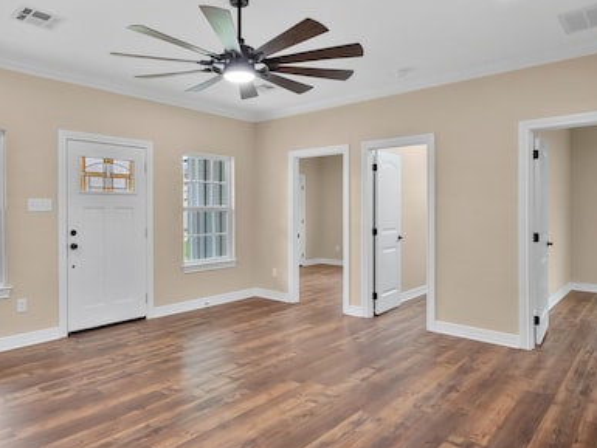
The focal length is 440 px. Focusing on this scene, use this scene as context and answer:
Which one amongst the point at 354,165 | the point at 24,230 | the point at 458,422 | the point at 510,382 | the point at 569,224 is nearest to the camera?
the point at 458,422

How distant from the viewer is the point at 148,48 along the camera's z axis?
3.82m

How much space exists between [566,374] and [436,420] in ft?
5.06

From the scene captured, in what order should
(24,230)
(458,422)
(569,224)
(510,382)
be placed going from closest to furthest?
1. (458,422)
2. (510,382)
3. (24,230)
4. (569,224)

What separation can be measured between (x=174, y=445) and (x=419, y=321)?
11.4ft

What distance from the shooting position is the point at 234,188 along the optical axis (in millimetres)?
6309

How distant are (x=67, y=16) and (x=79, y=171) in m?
1.82

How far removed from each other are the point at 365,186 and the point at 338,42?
1975 millimetres

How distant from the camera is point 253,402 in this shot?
10.00ft

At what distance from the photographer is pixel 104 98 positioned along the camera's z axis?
15.7ft

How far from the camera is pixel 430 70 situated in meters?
4.61

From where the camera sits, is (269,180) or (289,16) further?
(269,180)

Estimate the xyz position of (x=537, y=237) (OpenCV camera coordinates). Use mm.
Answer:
(2267, 127, 4365)

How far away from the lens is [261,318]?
5324 mm

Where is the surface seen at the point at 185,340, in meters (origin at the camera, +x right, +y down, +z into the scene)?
(-1.16, 1.18, 4.41)

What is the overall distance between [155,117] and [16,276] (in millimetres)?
2385

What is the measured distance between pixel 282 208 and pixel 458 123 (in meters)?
2.62

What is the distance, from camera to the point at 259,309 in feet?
19.1

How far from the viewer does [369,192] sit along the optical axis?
5352mm

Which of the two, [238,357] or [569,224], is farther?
[569,224]

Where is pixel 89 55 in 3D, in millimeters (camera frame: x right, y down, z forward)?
(-1984, -1597, 3981)

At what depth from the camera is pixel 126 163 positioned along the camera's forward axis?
4.99m

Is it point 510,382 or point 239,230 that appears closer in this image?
point 510,382
